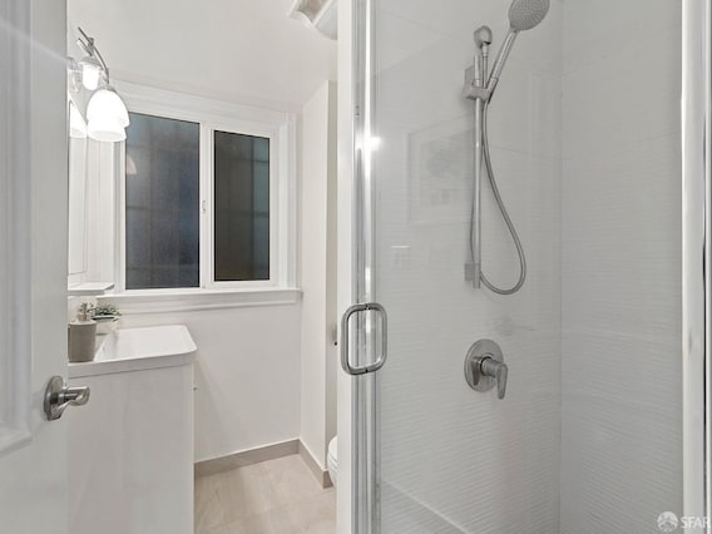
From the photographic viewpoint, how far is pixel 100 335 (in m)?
1.58

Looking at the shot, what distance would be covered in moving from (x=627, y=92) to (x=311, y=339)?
1.72 metres

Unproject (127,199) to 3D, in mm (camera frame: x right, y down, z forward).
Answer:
(-1244, -364, 1902)

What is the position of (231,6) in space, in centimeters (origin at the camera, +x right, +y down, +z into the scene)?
(-46, -95, 129)

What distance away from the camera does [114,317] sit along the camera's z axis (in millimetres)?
1484

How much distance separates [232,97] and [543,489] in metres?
2.27

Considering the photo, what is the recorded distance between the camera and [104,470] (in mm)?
1156

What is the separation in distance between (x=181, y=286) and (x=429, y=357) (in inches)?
62.8

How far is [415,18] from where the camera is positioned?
3.31 ft

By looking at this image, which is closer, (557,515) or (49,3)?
(49,3)

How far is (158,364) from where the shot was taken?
1253 mm

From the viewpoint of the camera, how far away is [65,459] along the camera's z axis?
0.66 meters

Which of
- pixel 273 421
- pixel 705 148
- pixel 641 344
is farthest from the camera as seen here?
pixel 273 421

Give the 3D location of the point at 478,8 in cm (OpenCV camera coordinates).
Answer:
(34, -72, 102)

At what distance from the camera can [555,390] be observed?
105cm

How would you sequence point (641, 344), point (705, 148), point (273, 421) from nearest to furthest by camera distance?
point (705, 148)
point (641, 344)
point (273, 421)

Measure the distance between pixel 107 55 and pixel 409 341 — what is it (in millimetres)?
1824

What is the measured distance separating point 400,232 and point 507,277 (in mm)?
347

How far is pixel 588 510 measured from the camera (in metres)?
0.99

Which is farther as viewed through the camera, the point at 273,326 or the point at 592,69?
the point at 273,326

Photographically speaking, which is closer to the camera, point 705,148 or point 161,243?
point 705,148

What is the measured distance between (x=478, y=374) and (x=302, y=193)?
5.15ft

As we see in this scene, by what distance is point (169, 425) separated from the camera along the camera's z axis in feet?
4.17
